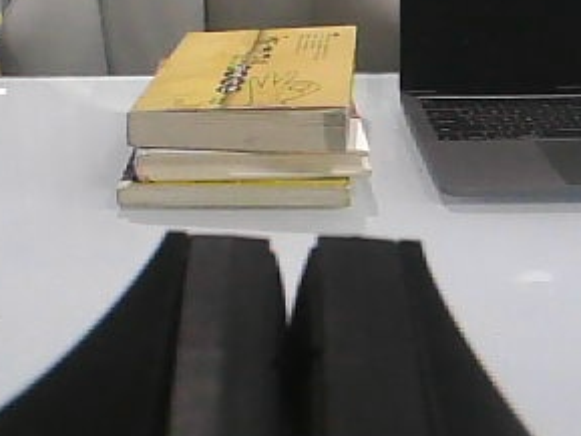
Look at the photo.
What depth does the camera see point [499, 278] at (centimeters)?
Around 56.5 centimeters
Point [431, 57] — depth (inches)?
Around 32.7 inches
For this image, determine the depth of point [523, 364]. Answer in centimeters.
Around 49.0 centimeters
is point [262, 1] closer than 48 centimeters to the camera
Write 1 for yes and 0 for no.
0
